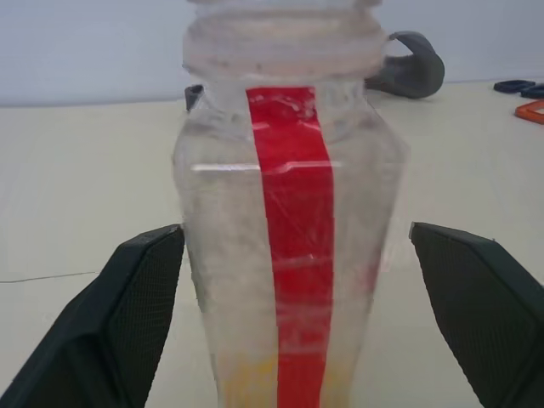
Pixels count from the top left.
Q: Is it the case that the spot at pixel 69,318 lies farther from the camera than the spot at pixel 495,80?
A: No
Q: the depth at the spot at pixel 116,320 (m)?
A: 0.060
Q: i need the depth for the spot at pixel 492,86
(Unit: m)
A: 0.559
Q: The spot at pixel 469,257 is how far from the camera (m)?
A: 0.075
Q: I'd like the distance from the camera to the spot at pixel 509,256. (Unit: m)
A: 0.072
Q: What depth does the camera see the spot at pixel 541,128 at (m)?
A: 0.410
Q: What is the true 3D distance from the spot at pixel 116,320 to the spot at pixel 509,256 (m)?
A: 0.081
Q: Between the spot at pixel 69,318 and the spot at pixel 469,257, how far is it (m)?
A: 0.082
